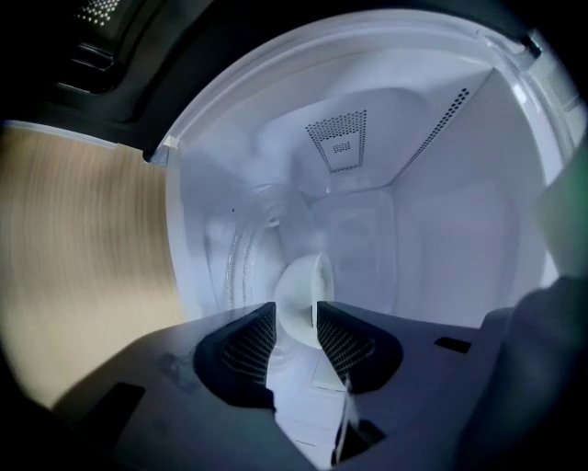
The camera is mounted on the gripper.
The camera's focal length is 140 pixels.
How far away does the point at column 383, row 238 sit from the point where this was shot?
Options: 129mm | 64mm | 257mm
257mm
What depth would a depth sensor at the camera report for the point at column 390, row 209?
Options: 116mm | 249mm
249mm
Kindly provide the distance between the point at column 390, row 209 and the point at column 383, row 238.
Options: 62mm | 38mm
62mm
